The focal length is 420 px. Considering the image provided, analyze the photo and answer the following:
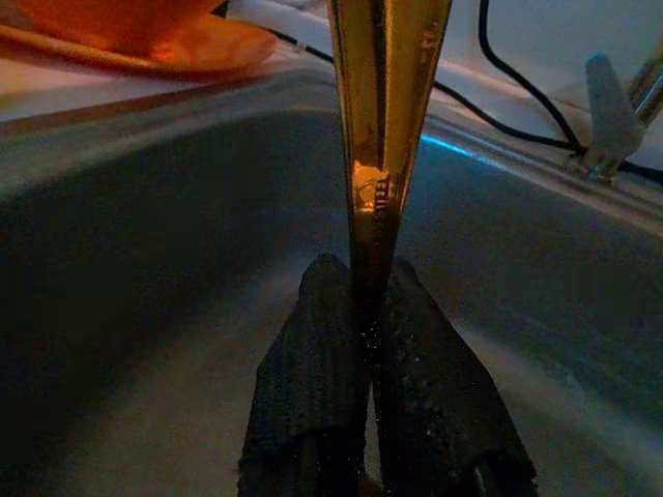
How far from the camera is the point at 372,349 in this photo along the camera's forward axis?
77 millimetres

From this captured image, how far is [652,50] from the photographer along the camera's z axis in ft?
0.971

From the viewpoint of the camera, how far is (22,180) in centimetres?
14.8

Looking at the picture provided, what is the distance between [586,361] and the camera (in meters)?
0.330

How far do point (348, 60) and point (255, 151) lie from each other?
21.7 centimetres

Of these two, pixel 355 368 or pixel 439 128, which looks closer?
pixel 355 368

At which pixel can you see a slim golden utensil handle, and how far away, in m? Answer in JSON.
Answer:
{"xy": [385, 115], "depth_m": 0.066}

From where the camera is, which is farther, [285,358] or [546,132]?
[546,132]

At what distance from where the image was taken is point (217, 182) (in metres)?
0.251

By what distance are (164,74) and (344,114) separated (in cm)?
24.0

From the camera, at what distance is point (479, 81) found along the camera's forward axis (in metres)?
0.352

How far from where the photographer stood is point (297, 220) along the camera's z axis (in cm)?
33.0

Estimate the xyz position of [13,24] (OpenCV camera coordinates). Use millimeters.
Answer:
(-185, -128, 242)

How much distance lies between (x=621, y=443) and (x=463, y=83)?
0.317m

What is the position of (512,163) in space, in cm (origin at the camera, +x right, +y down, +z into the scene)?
(13.5, -6.0, 30.9)

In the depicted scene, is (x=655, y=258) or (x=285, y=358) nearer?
(x=285, y=358)

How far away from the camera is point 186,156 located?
22.2 centimetres

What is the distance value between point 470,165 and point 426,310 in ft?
0.849
